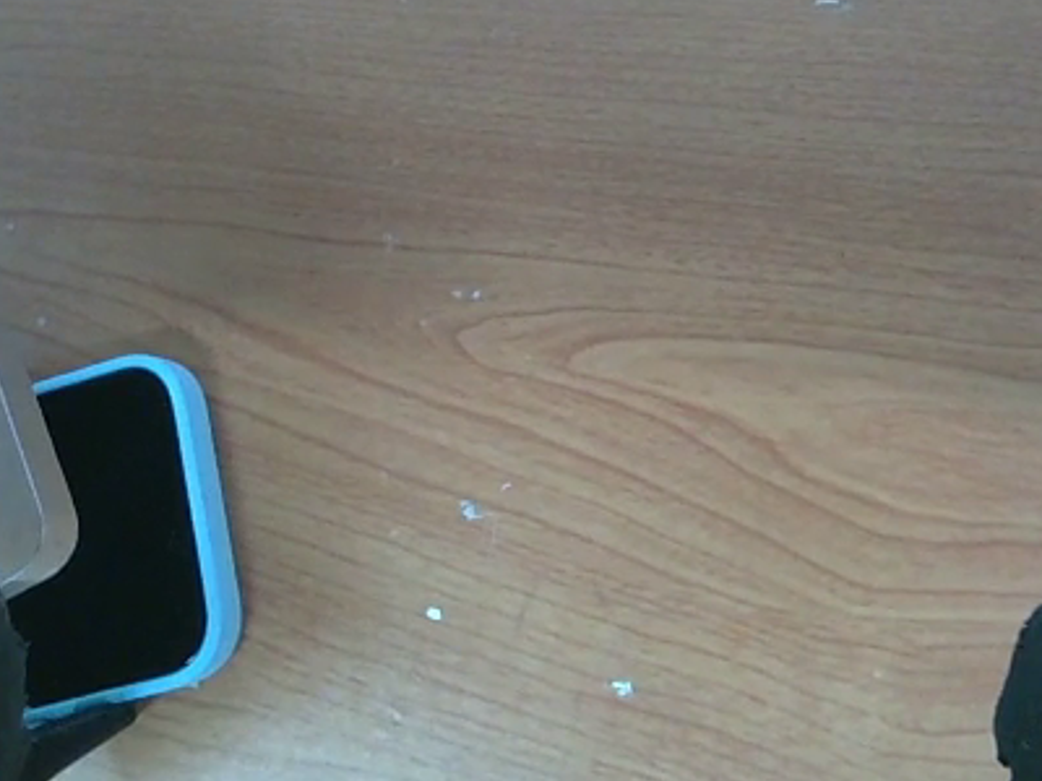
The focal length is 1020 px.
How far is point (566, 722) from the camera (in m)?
0.208
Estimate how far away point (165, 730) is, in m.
0.229
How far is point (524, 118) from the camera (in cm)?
23.7
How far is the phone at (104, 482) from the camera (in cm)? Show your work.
Actual size ≈ 7.5 cm
Endpoints: (85, 368), (140, 696)
Size in the image = sqrt((140 - 85)^2 + (696 - 368)^2) = 333 px
Distance = focal length * actual size / size in the image = 1020 * 7.5 / 333 = 23.0 cm
